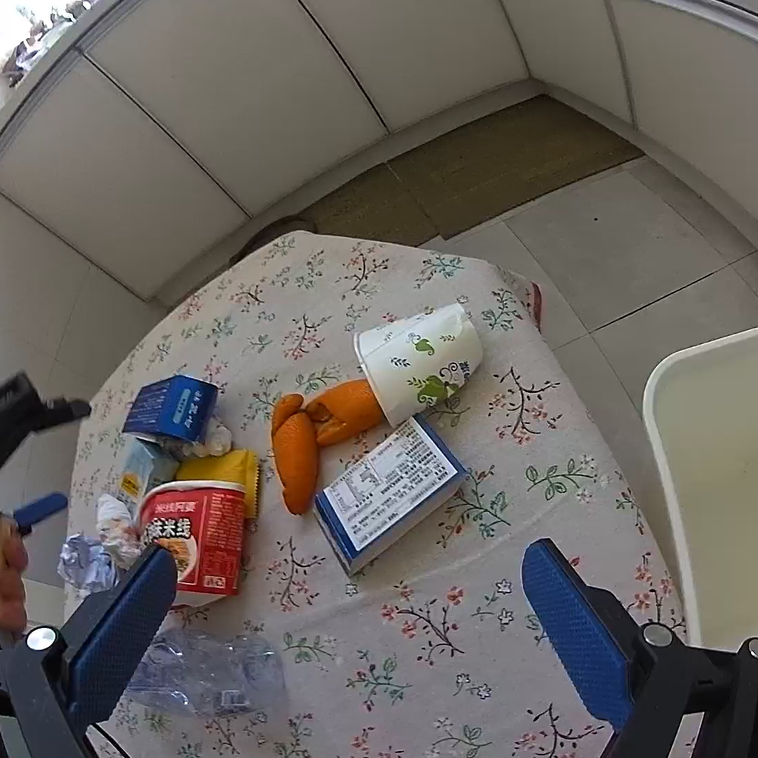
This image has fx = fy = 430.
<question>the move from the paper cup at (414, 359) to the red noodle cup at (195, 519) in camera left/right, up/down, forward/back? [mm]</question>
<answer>left 159 millimetres / down 114 millimetres / forward 27 millimetres</answer>
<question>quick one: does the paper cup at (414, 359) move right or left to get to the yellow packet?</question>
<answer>left</answer>
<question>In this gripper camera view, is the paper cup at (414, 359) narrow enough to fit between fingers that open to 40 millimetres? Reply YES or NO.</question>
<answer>NO</answer>
